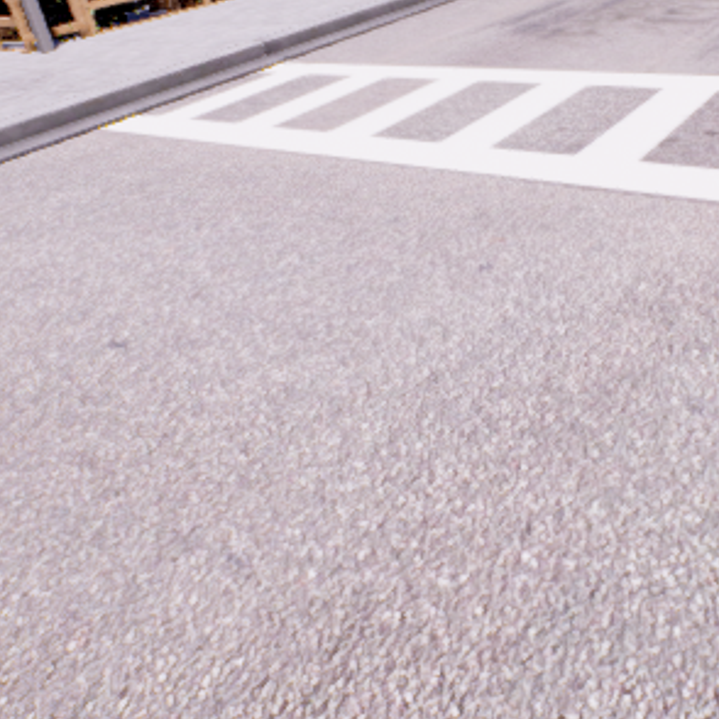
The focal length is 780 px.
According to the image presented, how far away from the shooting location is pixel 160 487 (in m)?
3.76

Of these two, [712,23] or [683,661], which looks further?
[712,23]

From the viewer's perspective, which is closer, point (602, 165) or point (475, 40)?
point (602, 165)

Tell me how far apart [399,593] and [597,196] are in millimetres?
3320

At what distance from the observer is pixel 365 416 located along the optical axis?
3.80 m

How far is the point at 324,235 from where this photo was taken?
5633mm

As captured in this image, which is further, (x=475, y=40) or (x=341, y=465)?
(x=475, y=40)

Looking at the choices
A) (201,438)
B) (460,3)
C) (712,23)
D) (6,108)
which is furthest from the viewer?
(460,3)

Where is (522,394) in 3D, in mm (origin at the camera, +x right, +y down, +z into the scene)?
(760, 159, 3639)

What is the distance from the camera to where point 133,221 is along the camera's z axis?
6.66 meters

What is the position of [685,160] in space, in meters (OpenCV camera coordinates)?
(2.44, -1.47, 5.41)

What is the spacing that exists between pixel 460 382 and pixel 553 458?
0.72 metres

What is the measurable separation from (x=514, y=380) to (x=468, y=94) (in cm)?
519

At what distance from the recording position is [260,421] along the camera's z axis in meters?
3.98

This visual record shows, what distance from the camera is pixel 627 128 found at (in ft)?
20.4

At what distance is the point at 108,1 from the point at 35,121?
663cm

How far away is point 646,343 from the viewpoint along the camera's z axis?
3711 mm

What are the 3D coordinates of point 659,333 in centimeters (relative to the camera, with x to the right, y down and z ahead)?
(149, -11, 375)

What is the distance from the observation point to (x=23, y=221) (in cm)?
720

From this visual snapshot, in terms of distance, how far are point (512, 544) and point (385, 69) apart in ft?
26.1

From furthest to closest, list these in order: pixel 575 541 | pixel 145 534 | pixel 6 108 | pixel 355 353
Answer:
pixel 6 108 > pixel 355 353 > pixel 145 534 > pixel 575 541

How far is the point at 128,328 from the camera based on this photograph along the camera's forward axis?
200 inches

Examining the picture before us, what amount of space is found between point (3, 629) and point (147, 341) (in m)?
1.90
